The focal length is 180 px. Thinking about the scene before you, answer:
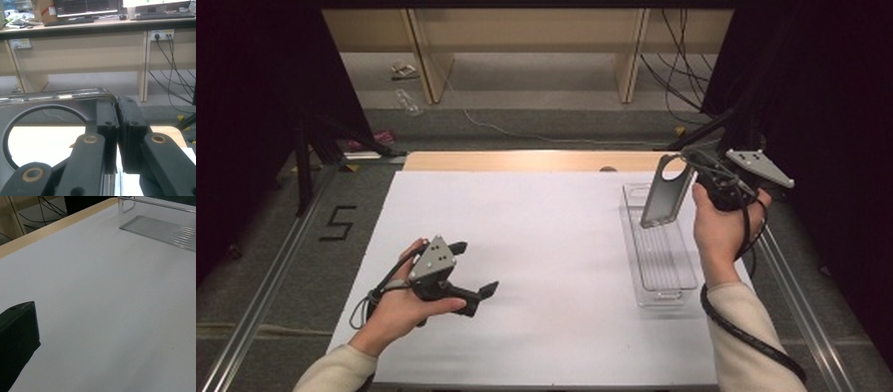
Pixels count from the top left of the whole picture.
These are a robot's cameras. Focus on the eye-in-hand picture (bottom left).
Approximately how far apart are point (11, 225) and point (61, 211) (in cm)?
48.8

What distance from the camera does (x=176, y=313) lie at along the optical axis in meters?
0.24

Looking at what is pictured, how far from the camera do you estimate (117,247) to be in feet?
1.21

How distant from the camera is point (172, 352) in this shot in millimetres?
199

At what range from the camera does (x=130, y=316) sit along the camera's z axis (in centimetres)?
24.1

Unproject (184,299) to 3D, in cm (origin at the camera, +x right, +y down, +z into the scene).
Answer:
(12.9, 0.9, 25.3)

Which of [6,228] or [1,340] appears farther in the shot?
[6,228]

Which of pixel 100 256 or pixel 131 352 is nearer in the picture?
pixel 131 352

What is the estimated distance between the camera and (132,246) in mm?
370

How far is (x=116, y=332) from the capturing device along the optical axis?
0.739ft

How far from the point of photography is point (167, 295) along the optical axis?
263 millimetres

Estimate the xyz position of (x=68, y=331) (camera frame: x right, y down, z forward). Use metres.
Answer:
(-0.038, 0.049, 0.233)

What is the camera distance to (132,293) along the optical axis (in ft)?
0.89

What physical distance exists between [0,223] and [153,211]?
1.95 m

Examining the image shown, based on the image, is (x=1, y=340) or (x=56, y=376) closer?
(x=1, y=340)

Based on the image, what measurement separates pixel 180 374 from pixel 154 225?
33.9 cm

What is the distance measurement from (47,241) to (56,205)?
5.275 feet
